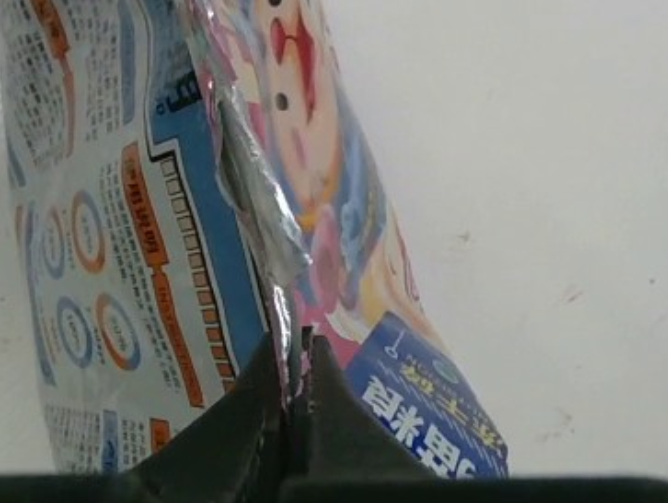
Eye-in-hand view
Prompt: What distance separates the surface at [632, 70] from the camera, in m?
Response: The depth is 0.489 metres.

Prompt: Depth estimate for the surface at [111, 456], please. In m, please.
Response: The camera is 0.229 metres from the surface at [111, 456].

Prompt: Guess how far the surface at [387, 144] is from the lens. In m, please.
Response: Its depth is about 0.438 metres.

Prompt: Estimate how far from the lens the surface at [598, 23] is. In m, please.
Response: Estimated at 0.484 metres.

Prompt: From where this photo was taken, how far away is the surface at [343, 174], in m?
Response: Somewhere near 0.234 metres.

Prompt: Let me know the depth of the surface at [251, 210]. In m, please.
Response: Roughly 0.141 metres.

Prompt: The surface at [387, 144] is how far from the surface at [251, 210], in m?
Response: About 0.307 metres, straight-line.

Prompt: Camera distance of the surface at [315, 48], in m?
Response: Somewhere near 0.221 metres.

